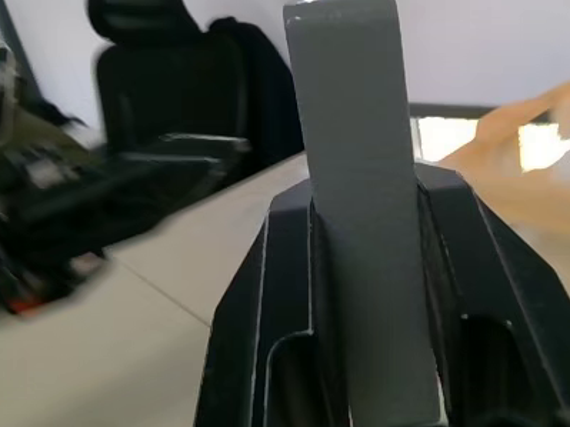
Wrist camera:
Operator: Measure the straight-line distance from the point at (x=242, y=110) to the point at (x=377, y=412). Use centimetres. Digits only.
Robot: 102.3
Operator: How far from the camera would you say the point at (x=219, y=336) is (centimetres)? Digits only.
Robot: 6.9
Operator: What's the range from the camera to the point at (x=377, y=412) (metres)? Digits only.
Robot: 0.090
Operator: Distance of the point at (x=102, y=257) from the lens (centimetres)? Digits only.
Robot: 20.7
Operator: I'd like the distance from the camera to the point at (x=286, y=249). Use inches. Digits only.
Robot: 3.1
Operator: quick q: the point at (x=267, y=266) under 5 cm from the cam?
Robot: no
